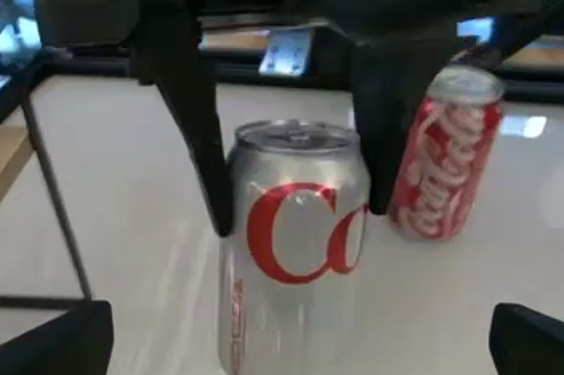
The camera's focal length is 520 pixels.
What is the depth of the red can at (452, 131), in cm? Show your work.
Actual span ≈ 13.0 cm
Opposite edges: (416, 238), (475, 68)
Span in the image = √((475 - 416)² + (238 - 68)²) = 180 px
Depth = focal length · actual span / span in the image = 520 · 13.0 / 180 = 37.6 cm
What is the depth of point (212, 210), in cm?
20.6
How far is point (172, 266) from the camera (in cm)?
40.1
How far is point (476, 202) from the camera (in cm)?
45.3
